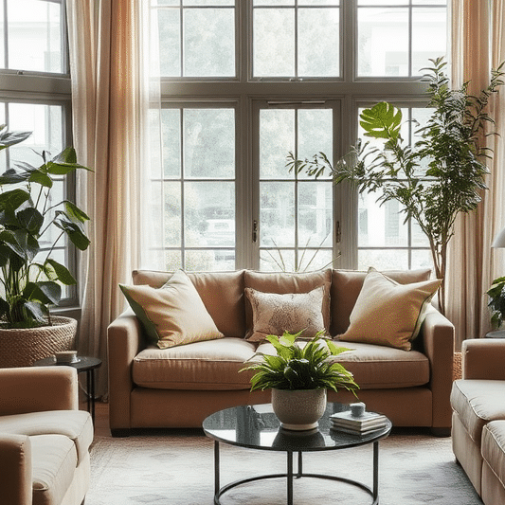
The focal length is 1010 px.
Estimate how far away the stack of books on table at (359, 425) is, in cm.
426.6
